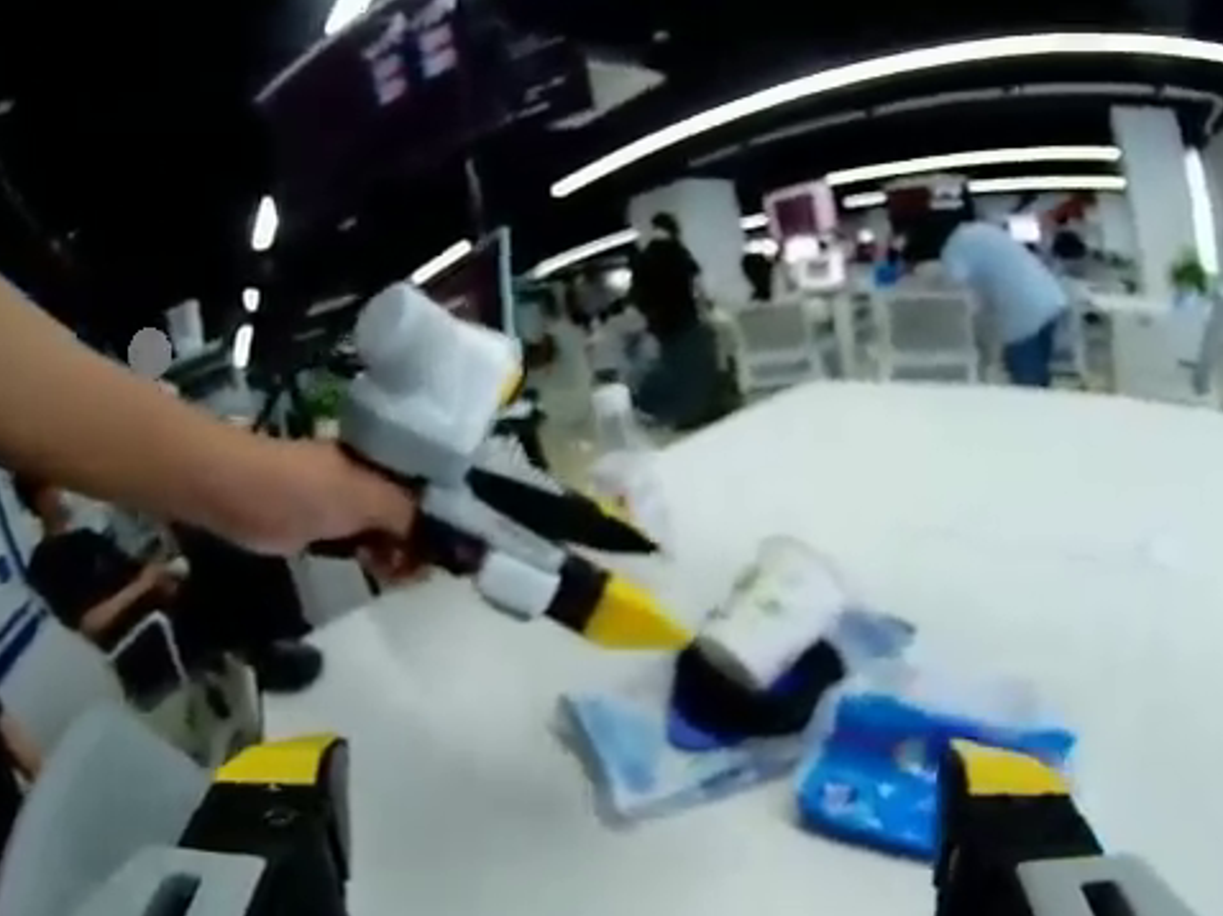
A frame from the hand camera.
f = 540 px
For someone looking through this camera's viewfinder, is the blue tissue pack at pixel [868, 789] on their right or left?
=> Right
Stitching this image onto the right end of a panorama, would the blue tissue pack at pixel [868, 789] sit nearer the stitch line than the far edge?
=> No
